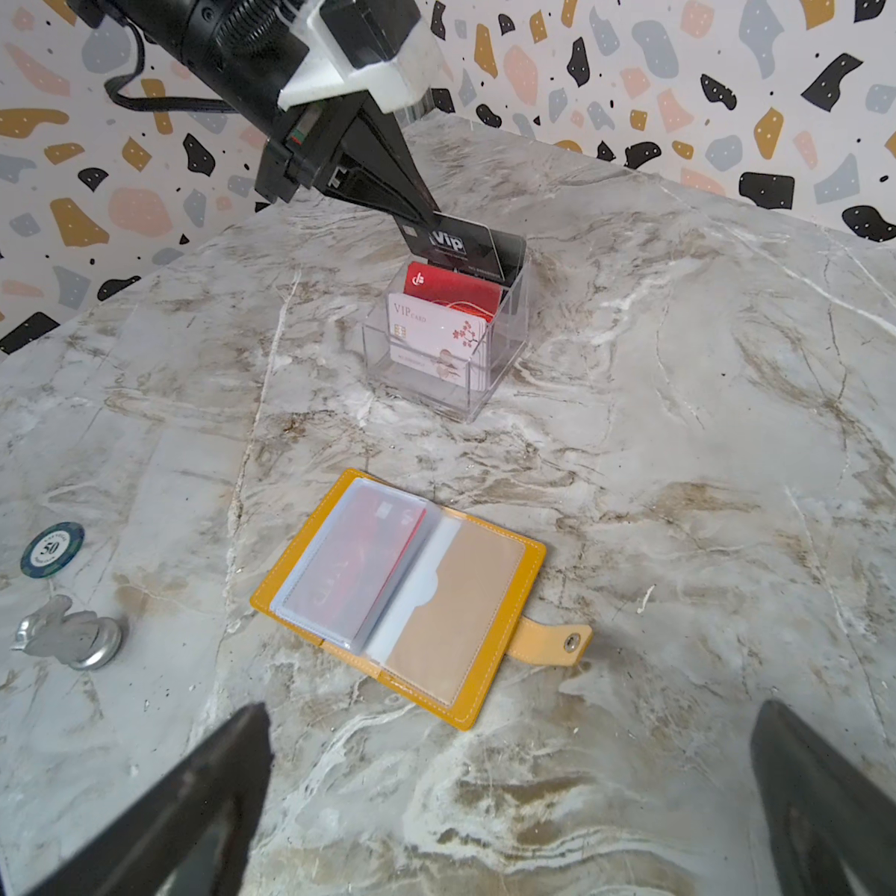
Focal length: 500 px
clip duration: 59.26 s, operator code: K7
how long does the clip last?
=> 59.26 s
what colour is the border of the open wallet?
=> it's a mustard yellow.
Checking alignment with the white card at x=438, y=343: does the arm go left or right?
=> left
Robot, how far forward along the tool axis is the black card at x=466, y=246 from your fingertips? Round it.
=> 0.36 m
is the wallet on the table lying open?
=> yes, the wallet is lying open.
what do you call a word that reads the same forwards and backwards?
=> it's called a palindrome.
Report fingertip-to-dark red card at x=459, y=298 range. Round it.
=> 0.34 m
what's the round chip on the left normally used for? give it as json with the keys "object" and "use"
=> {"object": "poker chip", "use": "standing in for money when betting in games"}
With 0.1 m more along my pointing direction, would I still be short of the poker chip at x=53, y=549? Answer yes or no.
=> yes
